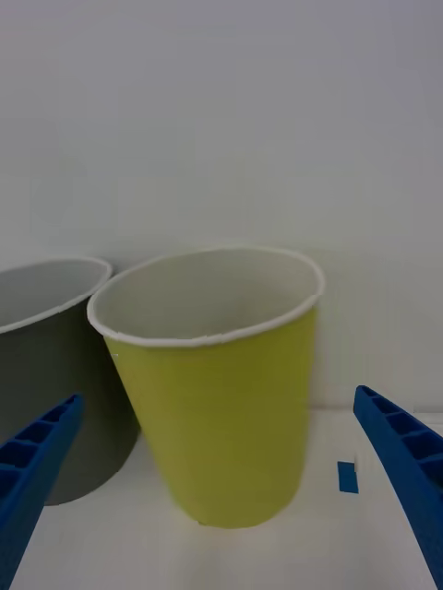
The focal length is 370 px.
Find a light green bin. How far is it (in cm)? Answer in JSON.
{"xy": [222, 415], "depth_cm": 27.5}
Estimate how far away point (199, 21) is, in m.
0.329
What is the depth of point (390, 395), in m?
0.468
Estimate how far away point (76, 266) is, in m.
0.457
